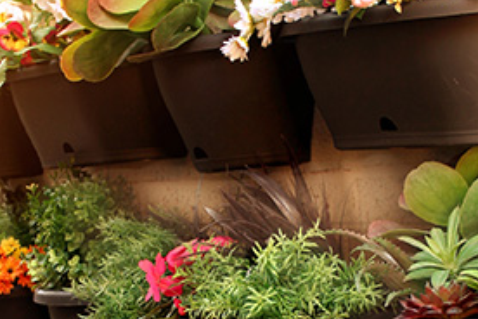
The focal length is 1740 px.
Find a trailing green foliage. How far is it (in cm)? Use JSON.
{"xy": [281, 292], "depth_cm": 243.3}
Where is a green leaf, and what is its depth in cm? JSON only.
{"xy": [101, 54], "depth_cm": 264.7}
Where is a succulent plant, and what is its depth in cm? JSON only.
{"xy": [156, 0], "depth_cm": 253.3}
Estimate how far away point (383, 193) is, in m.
2.615
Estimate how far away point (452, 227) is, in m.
2.301
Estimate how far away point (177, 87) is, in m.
2.615
